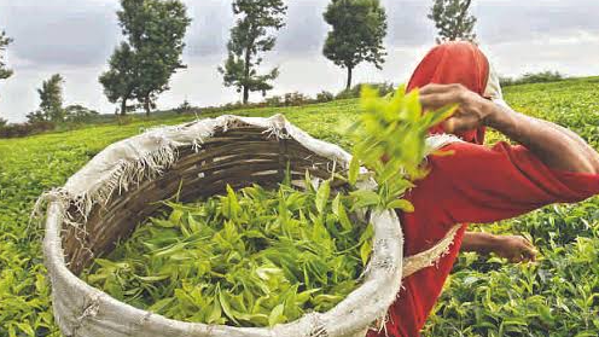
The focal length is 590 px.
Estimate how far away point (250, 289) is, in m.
0.876
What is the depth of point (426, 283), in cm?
114.7
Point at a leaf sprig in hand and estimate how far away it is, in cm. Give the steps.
Position in the image: (391, 145)
Endpoints: (378, 208), (402, 87)
Apparent span = √((402 - 378)² + (208 - 87)²) = 123 px
True span ≈ 16.9 cm
Distance = focal length · true span / apparent span = 590 · 16.9 / 123 = 81.1 cm
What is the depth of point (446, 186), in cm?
95.9
